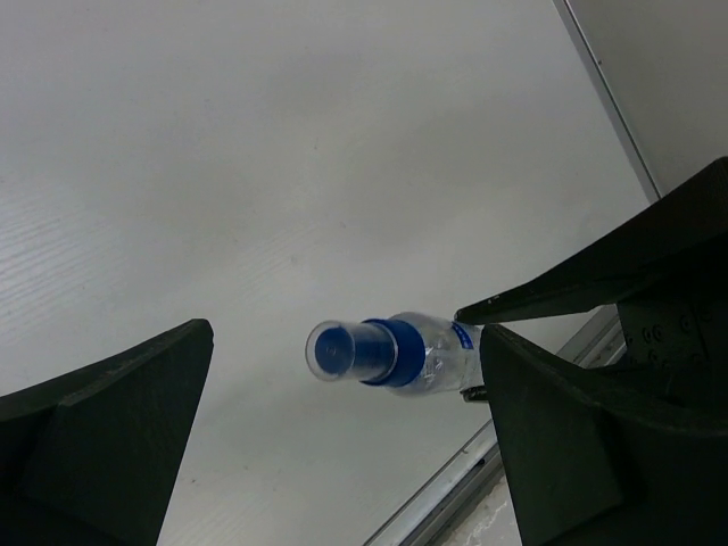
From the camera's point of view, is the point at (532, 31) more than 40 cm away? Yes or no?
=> yes
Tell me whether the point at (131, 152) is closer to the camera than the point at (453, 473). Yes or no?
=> yes
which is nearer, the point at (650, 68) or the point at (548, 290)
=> Depth-wise, of the point at (650, 68) and the point at (548, 290), the nearer is the point at (548, 290).
